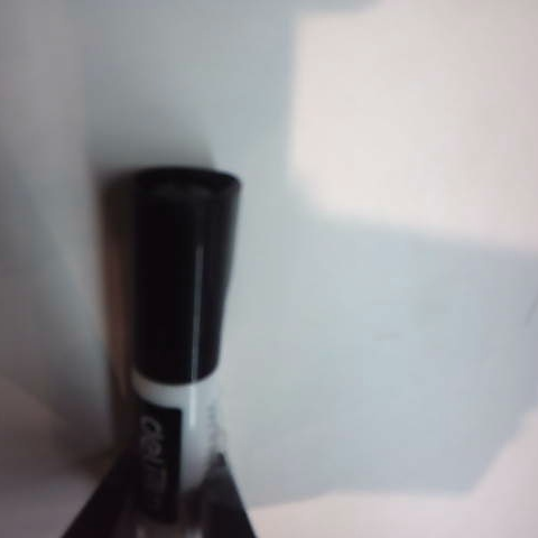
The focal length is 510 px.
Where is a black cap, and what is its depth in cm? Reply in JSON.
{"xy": [184, 206], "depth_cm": 6.8}
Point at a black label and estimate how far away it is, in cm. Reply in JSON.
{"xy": [159, 423], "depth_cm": 8.4}
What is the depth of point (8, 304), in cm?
8.5
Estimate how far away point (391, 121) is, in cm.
8.1
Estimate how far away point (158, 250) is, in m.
0.072
